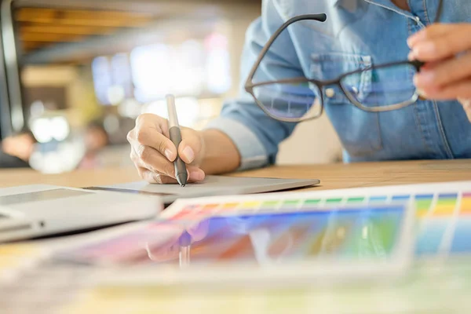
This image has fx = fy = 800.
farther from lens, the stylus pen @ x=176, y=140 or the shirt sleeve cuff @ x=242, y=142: the shirt sleeve cuff
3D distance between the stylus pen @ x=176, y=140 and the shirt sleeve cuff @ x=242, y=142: 0.25 m
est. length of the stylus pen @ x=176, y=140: 0.13 m
